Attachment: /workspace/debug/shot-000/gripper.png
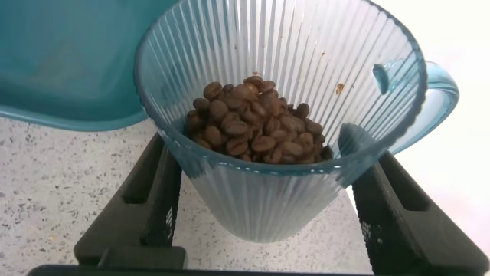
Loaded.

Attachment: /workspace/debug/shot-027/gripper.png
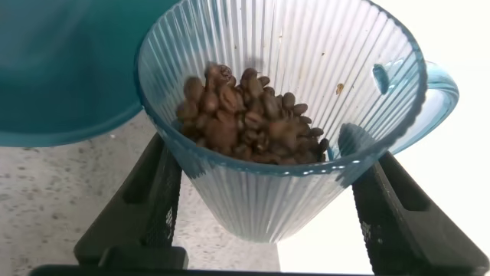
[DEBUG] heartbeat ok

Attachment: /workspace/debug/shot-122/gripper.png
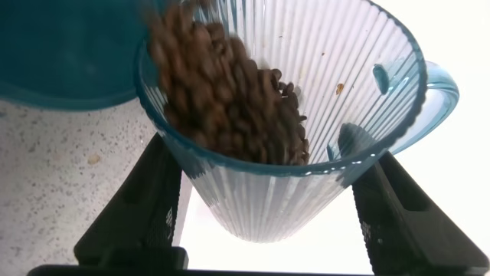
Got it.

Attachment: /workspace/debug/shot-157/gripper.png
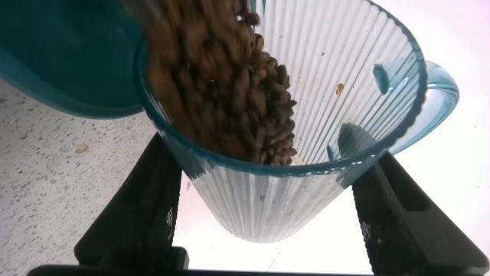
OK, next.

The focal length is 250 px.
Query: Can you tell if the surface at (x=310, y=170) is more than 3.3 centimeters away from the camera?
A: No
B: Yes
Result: B: Yes
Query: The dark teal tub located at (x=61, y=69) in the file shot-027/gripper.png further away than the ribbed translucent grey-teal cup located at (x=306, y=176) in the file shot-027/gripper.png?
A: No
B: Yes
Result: B: Yes
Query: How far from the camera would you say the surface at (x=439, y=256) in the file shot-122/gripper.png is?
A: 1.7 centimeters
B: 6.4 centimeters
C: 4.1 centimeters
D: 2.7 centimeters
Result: B: 6.4 centimeters
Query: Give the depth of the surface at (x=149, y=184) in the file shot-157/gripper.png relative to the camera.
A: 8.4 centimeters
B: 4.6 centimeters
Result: A: 8.4 centimeters
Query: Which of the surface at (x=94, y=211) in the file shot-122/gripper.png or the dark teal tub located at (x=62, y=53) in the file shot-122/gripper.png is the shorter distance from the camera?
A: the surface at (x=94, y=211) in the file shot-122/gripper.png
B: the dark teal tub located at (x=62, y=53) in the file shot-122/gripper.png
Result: B: the dark teal tub located at (x=62, y=53) in the file shot-122/gripper.png
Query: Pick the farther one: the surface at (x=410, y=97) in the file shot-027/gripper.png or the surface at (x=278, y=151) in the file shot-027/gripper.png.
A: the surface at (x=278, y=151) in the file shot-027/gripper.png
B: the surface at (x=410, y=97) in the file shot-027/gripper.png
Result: A: the surface at (x=278, y=151) in the file shot-027/gripper.png
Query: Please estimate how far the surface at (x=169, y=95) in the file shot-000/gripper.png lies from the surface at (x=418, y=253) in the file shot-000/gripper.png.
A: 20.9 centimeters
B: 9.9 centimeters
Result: B: 9.9 centimeters
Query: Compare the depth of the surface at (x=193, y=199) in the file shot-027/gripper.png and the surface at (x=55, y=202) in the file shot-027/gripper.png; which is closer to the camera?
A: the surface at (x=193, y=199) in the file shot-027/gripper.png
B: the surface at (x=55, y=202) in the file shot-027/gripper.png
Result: B: the surface at (x=55, y=202) in the file shot-027/gripper.png
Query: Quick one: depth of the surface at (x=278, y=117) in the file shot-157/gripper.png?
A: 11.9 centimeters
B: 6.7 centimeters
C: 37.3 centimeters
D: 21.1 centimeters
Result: A: 11.9 centimeters
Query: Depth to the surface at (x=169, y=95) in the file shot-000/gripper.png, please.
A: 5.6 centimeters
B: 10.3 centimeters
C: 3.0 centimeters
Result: B: 10.3 centimeters
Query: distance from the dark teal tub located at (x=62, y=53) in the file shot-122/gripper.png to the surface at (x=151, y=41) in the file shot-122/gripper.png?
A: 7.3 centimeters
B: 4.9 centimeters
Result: B: 4.9 centimeters
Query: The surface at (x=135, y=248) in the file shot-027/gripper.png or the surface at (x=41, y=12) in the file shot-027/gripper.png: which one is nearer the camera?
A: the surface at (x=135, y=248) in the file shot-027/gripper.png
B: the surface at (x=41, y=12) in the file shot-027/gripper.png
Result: A: the surface at (x=135, y=248) in the file shot-027/gripper.png
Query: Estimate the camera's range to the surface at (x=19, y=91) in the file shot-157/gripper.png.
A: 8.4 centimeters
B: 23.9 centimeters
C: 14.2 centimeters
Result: C: 14.2 centimeters
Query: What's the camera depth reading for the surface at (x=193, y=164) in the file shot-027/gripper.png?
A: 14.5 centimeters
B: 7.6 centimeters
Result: B: 7.6 centimeters
